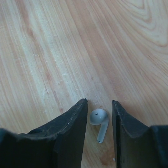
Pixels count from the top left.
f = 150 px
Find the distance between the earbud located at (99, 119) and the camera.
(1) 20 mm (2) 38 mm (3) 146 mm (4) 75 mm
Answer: 3
